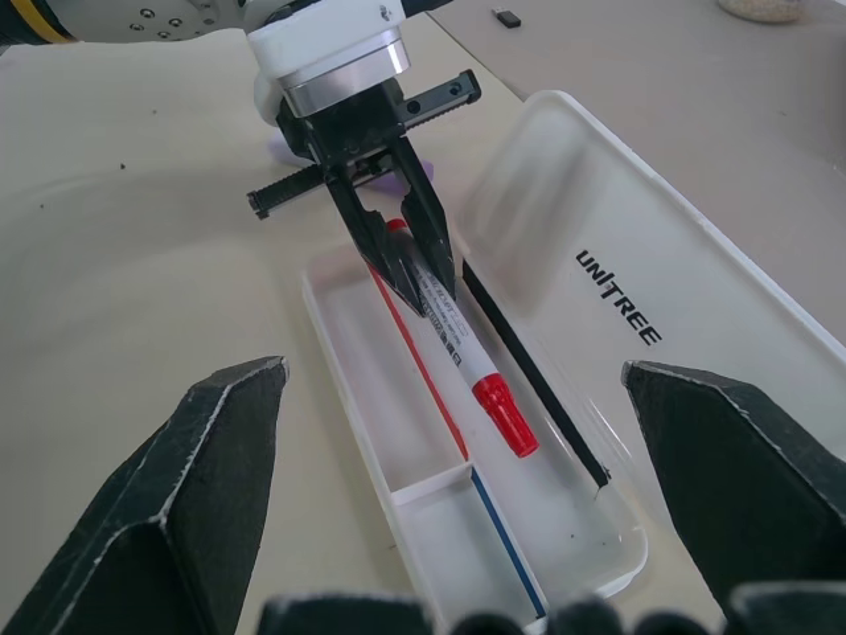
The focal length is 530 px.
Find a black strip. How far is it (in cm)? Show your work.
Position in the image: (521, 356)
Edge pixels: (462, 270), (605, 484)
Apparent size = sqrt((605 - 462)^2 + (484 - 270)^2) = 257 px
Actual size ≈ 12.4 cm
Distance = focal length * actual size / apparent size = 530 * 12.4 / 257 = 25.6 cm
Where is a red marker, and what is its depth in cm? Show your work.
Position in the image: (480, 373)
Edge pixels: (388, 222), (529, 454)
Apparent size = sqrt((529 - 388)^2 + (454 - 222)^2) = 271 px
Actual size ≈ 11.6 cm
Distance = focal length * actual size / apparent size = 530 * 11.6 / 271 = 22.7 cm
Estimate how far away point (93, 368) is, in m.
0.248
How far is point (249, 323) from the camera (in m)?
0.267
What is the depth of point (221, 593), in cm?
6.8
